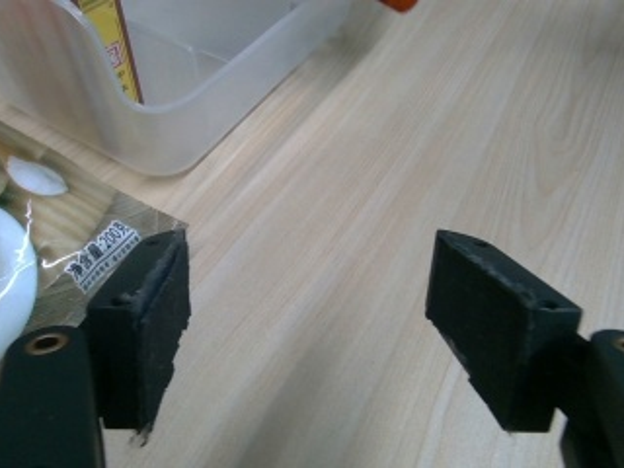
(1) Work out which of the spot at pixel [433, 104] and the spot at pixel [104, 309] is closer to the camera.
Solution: the spot at pixel [104, 309]
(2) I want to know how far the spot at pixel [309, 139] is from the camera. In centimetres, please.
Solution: about 24.2 centimetres
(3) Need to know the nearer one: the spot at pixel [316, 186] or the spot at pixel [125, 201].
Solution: the spot at pixel [125, 201]
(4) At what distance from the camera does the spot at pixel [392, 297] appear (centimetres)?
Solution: about 18.8 centimetres
